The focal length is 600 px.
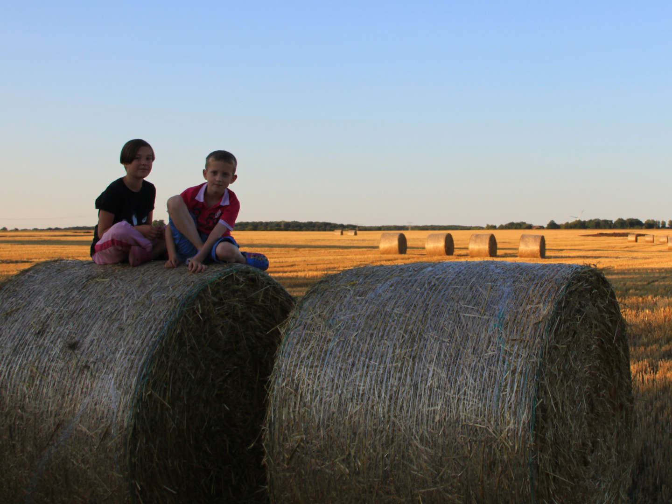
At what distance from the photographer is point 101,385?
3129 mm

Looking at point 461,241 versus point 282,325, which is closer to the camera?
point 282,325

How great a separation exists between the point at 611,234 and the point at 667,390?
44119 mm

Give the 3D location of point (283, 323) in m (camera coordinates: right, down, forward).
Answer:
(-0.29, 0.40, 3.32)

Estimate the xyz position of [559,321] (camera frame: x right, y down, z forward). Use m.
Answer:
(1.12, 0.35, 3.00)

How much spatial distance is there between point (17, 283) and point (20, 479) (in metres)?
1.33

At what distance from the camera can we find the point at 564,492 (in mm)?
2926

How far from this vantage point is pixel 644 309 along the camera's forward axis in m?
8.64

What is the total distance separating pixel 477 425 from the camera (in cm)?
260

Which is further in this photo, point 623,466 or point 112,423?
point 623,466

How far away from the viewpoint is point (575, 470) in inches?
122

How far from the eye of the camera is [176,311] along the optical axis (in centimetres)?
332

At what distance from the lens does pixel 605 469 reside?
138 inches

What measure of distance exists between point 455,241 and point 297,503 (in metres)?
34.7

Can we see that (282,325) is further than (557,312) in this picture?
Yes

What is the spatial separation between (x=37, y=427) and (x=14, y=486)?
14.4 inches

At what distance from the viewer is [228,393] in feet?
12.6

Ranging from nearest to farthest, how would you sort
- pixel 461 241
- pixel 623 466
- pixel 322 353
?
pixel 322 353 < pixel 623 466 < pixel 461 241

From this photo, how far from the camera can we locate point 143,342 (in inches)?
126

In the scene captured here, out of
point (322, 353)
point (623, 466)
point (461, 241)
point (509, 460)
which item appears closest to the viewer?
point (509, 460)

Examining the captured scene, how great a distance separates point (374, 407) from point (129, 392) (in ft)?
4.16

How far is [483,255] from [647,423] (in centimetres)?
1846

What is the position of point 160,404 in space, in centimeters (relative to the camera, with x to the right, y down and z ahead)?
(-94, 82, 323)
